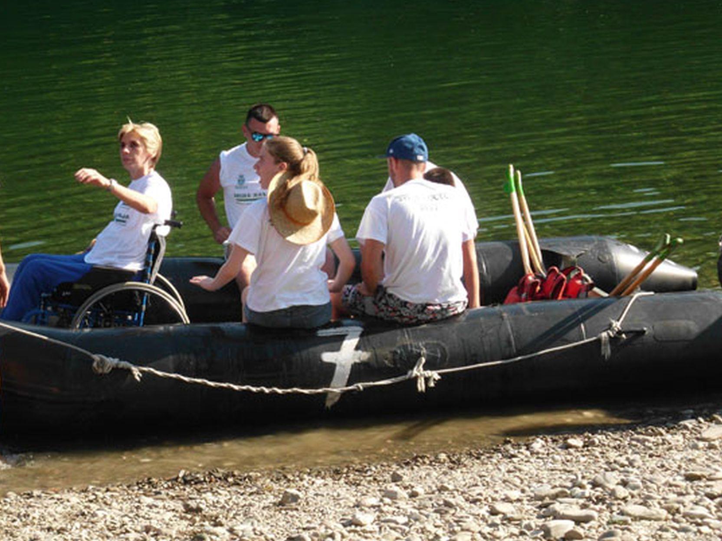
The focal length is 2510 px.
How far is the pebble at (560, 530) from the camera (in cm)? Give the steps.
Opposite edges: (541, 528), (575, 528)
True span: about 13.2 cm
Span in the image = 575 - 541 = 34 px
Distance from the camera = focal length * true span / span in the image = 2510 * 13.2 / 34 = 974.5 cm
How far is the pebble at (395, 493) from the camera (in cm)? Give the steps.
Opposite edges: (382, 493), (408, 496)
True span: about 11.4 cm
Span in the image = sqrt((408 - 382)^2 + (496 - 493)^2) = 26 px
Distance from the camera = focal length * true span / span in the image = 2510 * 11.4 / 26 = 1100.5 cm
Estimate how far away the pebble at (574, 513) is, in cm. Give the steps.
Opposite edges: (553, 511), (596, 517)
True span: about 17.6 cm
Span in the image = sqrt((596 - 553)^2 + (517 - 511)^2) = 43 px
Distance from the camera = focal length * true span / span in the image = 2510 * 17.6 / 43 = 1027.3 cm
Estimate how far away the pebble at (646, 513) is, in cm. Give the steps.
Opposite edges: (620, 509), (666, 517)
True span: about 18.9 cm
Span in the image = sqrt((666 - 620)^2 + (517 - 509)^2) = 47 px
Distance from the camera = focal length * true span / span in the image = 2510 * 18.9 / 47 = 1009.3 cm
